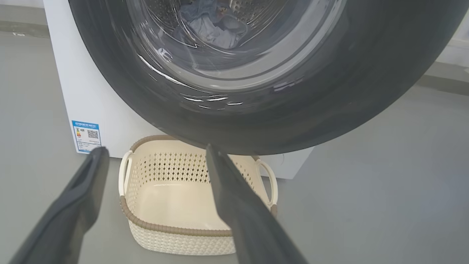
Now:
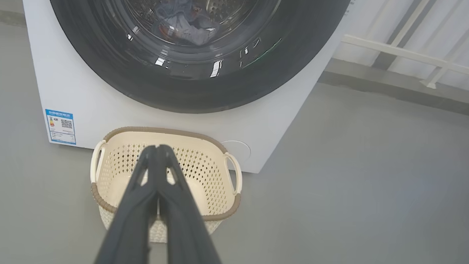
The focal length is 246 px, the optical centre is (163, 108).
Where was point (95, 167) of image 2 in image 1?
[123, 178]
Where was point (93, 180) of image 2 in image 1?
[121, 192]
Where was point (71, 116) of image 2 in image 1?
[96, 126]
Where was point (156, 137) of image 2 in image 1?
[183, 145]
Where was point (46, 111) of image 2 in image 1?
[72, 122]
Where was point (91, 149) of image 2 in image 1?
[118, 158]
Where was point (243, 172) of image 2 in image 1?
[278, 178]
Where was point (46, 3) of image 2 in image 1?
[67, 16]
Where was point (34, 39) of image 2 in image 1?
[57, 53]
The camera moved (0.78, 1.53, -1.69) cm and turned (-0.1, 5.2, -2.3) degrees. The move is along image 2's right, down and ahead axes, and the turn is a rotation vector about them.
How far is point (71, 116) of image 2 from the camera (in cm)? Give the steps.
Same point in image 1: (96, 126)
Lens distortion: small
Without the rotation = (96, 126) rotated by (0.1, -5.2, 2.3) degrees = (71, 123)
Disparity in y = 123 − 116 = 7 px, too small to triangulate
Depth by eye ≈ 58.4 cm
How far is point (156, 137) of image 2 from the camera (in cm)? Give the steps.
Same point in image 1: (183, 145)
Lens distortion: small
Without the rotation = (183, 145) rotated by (0.1, -5.2, 2.3) degrees = (159, 145)
Disparity in y = 145 − 137 = 8 px, too small to triangulate
Depth by eye ≈ 58.5 cm
